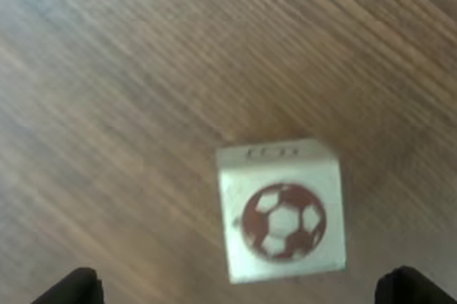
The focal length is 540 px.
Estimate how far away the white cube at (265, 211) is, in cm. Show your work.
Actual span ≈ 2.9 cm
Edge pixels: (224, 216), (341, 203)
Apparent span = sqrt((341 - 224)^2 + (216 - 203)^2) = 118 px
Distance from the camera = focal length * actual span / apparent span = 540 * 2.9 / 118 = 13.3 cm
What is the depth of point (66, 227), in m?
0.162
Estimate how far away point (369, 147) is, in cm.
16.6
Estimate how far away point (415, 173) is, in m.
0.168
